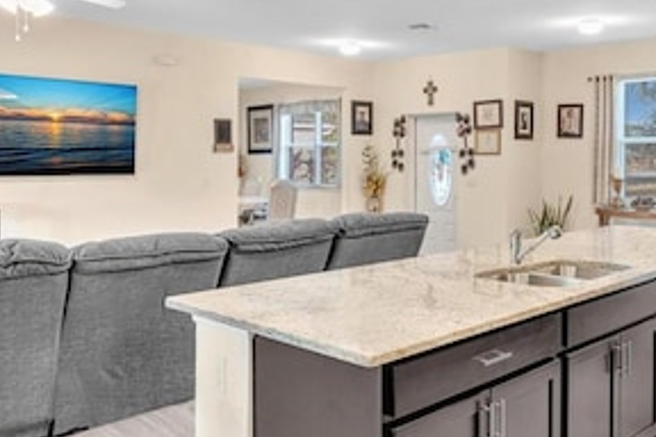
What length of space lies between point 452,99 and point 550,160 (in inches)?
53.4

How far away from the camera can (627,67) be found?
22.7 ft

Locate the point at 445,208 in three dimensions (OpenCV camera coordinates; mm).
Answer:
(1458, -131, 8286)

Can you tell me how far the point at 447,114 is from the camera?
8114mm

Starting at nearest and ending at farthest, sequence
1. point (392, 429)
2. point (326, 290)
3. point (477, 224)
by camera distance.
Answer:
1. point (392, 429)
2. point (326, 290)
3. point (477, 224)

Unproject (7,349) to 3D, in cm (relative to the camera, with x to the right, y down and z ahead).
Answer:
(-138, 57, 329)

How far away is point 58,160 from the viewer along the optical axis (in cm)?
664

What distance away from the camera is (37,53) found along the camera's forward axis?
647 centimetres

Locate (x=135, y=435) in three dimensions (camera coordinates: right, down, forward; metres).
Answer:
(-0.89, 1.03, 3.52)

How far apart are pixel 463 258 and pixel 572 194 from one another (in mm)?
4763

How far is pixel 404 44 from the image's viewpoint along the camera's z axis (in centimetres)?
746

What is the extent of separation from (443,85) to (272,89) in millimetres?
3095

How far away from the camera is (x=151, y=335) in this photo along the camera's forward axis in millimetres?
3637

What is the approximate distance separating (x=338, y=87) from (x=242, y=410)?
683 cm

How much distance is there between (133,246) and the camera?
3419mm

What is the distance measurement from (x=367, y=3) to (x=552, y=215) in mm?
3454

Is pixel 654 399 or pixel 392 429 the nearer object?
pixel 392 429

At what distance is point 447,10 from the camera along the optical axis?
5718 millimetres

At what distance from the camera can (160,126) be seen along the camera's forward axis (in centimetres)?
724

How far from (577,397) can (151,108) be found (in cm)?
571

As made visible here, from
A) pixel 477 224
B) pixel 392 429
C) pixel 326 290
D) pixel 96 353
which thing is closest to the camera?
pixel 392 429

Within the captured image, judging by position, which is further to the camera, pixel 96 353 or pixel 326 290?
pixel 96 353

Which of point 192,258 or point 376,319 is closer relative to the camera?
point 376,319
